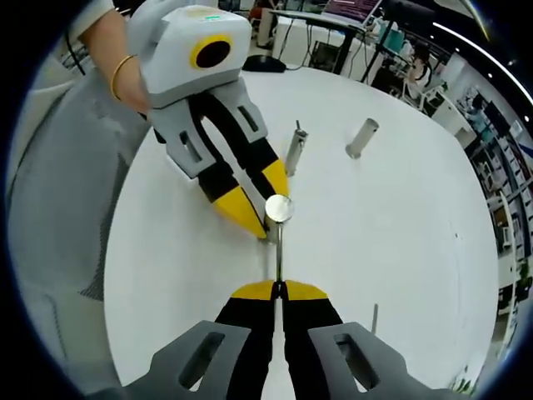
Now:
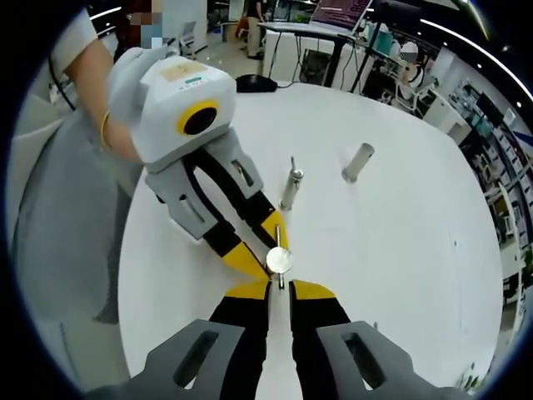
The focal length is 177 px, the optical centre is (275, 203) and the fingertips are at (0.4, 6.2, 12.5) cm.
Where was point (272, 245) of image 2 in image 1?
[272, 194]
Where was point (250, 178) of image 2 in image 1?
[255, 125]
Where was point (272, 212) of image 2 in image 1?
[275, 160]
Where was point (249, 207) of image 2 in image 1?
[251, 152]
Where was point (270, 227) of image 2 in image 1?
[271, 176]
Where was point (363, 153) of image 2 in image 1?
[368, 128]
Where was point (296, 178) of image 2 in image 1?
[301, 137]
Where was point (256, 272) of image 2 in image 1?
[253, 225]
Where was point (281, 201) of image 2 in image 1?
[284, 164]
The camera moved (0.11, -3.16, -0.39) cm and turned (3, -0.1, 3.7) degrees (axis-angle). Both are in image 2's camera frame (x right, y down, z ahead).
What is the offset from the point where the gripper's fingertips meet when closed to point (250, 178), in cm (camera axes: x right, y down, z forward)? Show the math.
In image 1: (255, 125)
Lens distortion: too large to triangulate
Depth ≈ 14.7 cm
Right of the camera = (x − centre x) × depth ÷ focal length = (250 − 275) × 14.7 ÷ 177 = -2.1 cm
Down from the camera = (y − centre y) × depth ÷ focal length = (178 − 203) × 14.7 ÷ 177 = -2.1 cm
Offset = (right, down, depth) − fingertips = (-2.1, -2.1, 14.7) − (0.4, 6.2, 12.5) = (-2.5, -8.3, 2.2) cm
Between the fingers? no
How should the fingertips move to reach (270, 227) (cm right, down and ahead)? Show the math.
In image 1: (271, 176)
Lens distortion: small
Without the rotation = (271, 176) rotated by (-3, 0.1, -3.7) degrees = (270, 186)
Disparity in y = 186 − 227 = -41 px
Pixels from centre = 186 − 203 = -17 px
Depth = (focal length × move down − pixels from centre × move ahead) ÷ disparity = (177 × (-3.16) − (-17) × (-0.39)) ÷ (-41) = (-559.32 − 6.63) ÷ (-41) = -565.95 ÷ (-41) = 13.8 cm
Right of the camera = (x − centre x) × depth ÷ focal length = (270 − 275) × 13.8 ÷ 177 = -0.4 cm
Down from the camera = (y − centre y) × depth ÷ focal length = (227 − 203) × 13.8 ÷ 177 = 1.9 cm
Offset = (right, down, depth) − fingertips = (-0.4, 1.9, 13.8) − (0.4, 6.2, 12.5) = (-0.8, -4.3, 1.3) cm
Between the fingers? no
